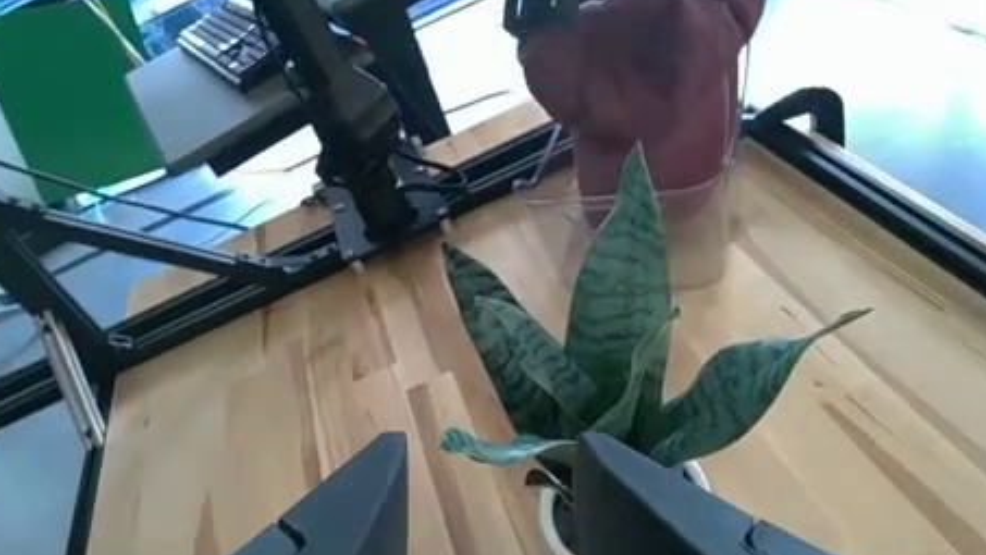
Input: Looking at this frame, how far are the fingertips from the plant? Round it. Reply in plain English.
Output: The straight-line distance between the gripper tips and the plant is 25 cm.
